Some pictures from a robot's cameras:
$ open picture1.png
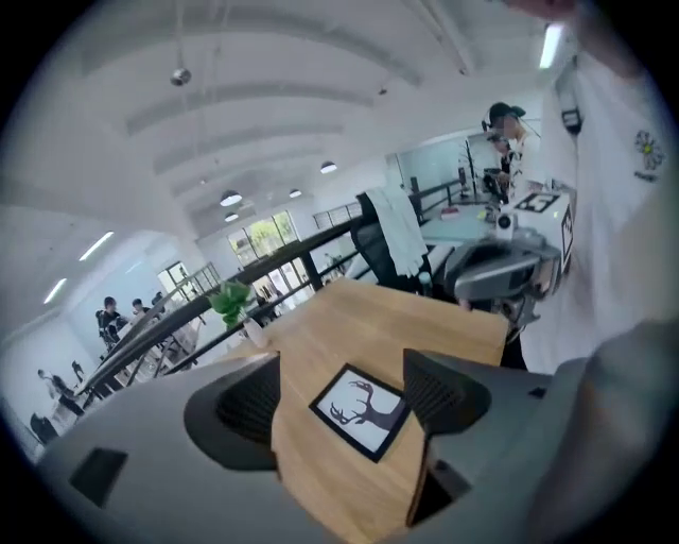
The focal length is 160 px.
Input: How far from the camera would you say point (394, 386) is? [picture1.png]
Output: about 31.7 cm
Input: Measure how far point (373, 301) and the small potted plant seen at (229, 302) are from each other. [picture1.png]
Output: about 51.1 cm
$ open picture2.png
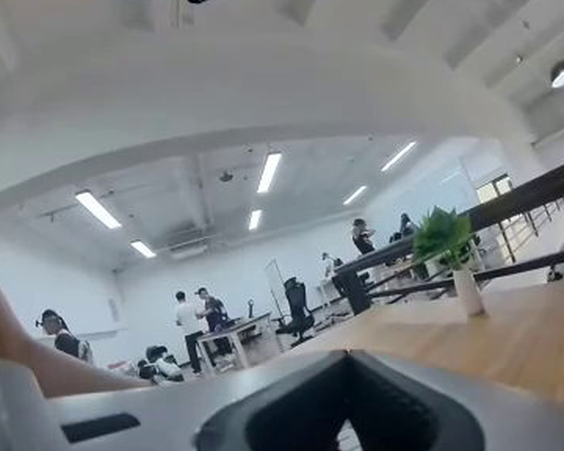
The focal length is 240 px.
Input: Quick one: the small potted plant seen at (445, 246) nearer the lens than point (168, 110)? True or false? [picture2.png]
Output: true
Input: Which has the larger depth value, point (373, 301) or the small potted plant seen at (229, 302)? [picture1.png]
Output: point (373, 301)
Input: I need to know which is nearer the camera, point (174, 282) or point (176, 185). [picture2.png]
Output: point (176, 185)
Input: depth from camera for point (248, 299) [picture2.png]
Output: about 598.4 cm
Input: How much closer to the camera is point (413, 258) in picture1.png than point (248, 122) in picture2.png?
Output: 85.8 cm
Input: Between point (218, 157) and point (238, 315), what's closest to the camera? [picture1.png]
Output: point (238, 315)
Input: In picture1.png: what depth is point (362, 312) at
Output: about 59.4 cm
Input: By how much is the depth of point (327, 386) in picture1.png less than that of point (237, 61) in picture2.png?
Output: 155.7 cm
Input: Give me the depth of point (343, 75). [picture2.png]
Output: about 223.9 cm
